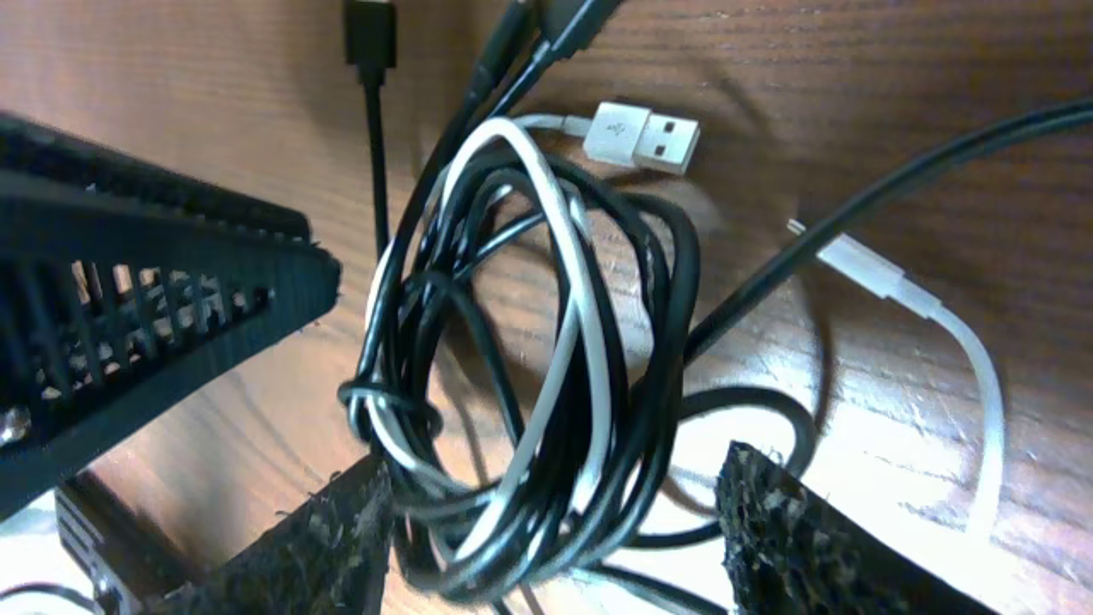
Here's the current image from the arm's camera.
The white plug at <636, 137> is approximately 1.4 centimeters in width.
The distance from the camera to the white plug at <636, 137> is 13.7 centimeters.
